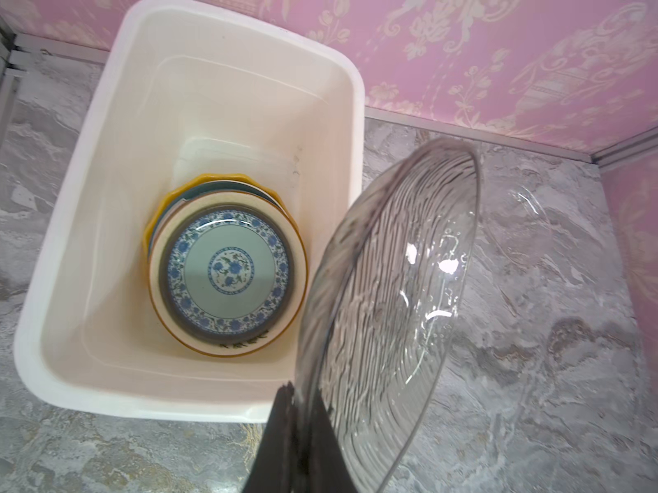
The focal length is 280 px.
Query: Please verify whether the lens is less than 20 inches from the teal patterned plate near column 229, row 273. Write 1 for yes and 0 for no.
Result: 1
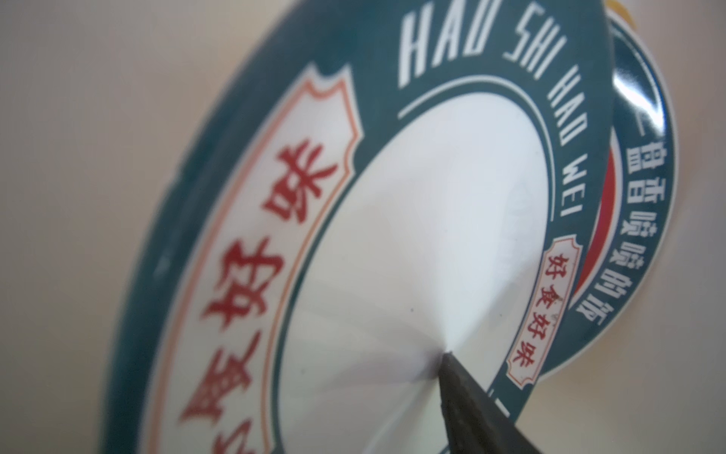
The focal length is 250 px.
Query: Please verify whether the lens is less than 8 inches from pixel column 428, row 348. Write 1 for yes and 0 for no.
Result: 1
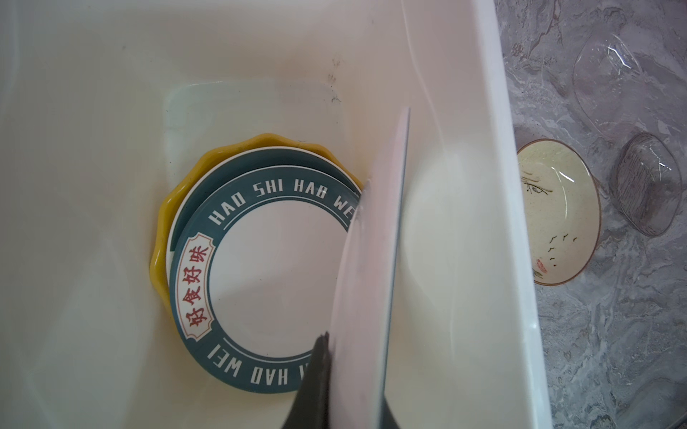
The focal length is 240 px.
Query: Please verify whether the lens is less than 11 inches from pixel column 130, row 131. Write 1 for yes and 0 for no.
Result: 1
